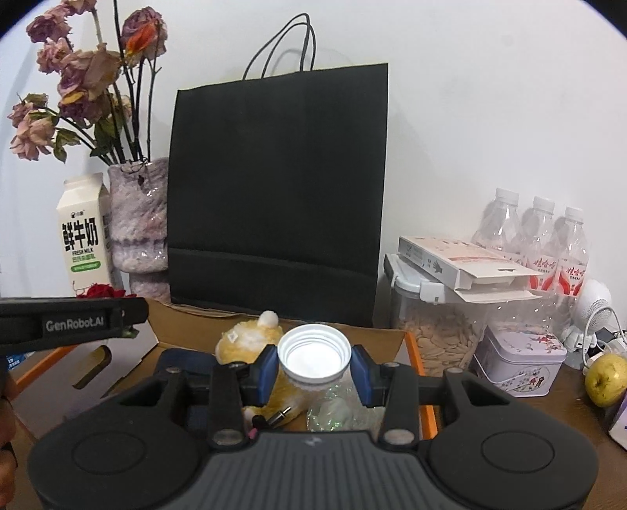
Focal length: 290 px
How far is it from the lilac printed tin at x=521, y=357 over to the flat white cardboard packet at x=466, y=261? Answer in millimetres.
130 millimetres

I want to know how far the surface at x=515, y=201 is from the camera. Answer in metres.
0.29 metres

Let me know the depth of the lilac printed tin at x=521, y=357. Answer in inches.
10 inches

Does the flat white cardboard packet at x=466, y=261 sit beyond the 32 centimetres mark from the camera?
no

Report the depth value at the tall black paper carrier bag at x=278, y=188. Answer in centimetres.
27 centimetres

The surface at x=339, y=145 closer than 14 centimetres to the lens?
no

